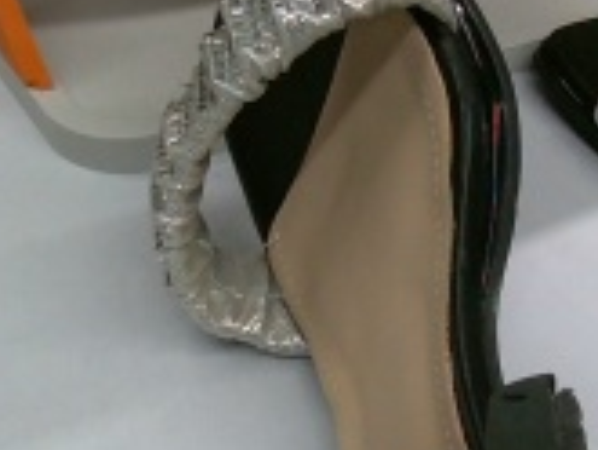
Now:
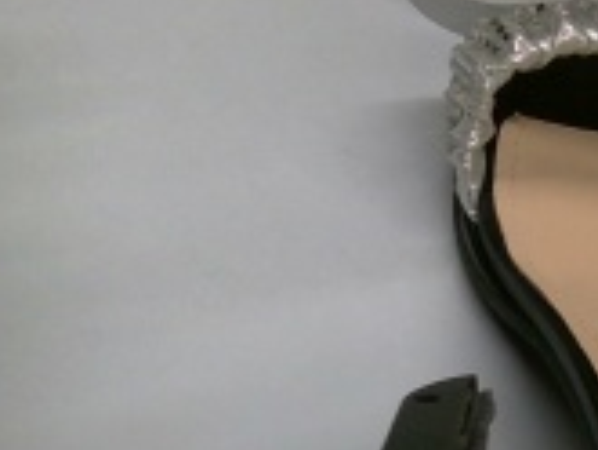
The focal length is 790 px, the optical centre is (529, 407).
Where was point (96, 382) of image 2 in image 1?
out of view
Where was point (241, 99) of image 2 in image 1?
out of view
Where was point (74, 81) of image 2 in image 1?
out of view
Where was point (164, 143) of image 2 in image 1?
out of view
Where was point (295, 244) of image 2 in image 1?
out of view
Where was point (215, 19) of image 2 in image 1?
out of view
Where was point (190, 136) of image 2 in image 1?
out of view
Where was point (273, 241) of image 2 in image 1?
out of view
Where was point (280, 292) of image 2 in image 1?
out of view
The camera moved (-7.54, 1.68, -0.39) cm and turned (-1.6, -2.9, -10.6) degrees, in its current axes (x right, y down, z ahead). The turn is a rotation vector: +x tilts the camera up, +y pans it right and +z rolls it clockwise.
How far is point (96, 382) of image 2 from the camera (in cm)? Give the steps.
Same point in image 1: out of view, so can't triangulate
Estimated depth ≈ 14.8 cm
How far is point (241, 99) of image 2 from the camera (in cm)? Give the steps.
Same point in image 1: out of view, so can't triangulate
Estimated depth ≈ 19.7 cm
